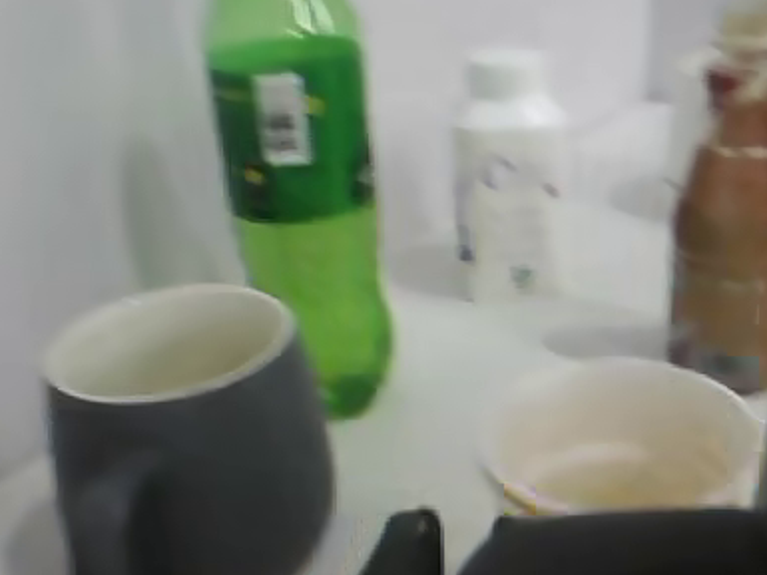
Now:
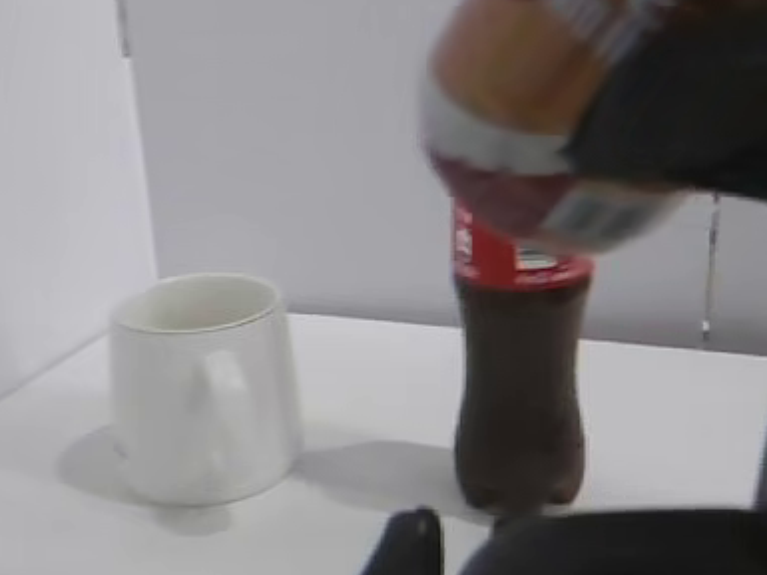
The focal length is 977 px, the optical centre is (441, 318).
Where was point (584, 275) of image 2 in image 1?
out of view
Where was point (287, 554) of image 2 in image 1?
out of view
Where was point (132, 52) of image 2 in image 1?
out of view
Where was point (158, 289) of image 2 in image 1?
[705, 57]
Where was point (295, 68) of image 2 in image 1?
out of view
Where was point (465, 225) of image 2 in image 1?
out of view
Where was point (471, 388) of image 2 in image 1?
out of view
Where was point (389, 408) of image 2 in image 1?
out of view
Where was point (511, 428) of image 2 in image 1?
out of view
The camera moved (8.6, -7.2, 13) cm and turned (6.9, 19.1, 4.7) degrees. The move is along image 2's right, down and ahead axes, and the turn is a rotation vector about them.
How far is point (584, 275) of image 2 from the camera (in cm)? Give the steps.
Same point in image 1: out of view, so can't triangulate
Depth ≈ 41.9 cm
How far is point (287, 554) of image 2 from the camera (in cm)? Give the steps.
Same point in image 1: out of view, so can't triangulate
Depth ≈ 42.4 cm
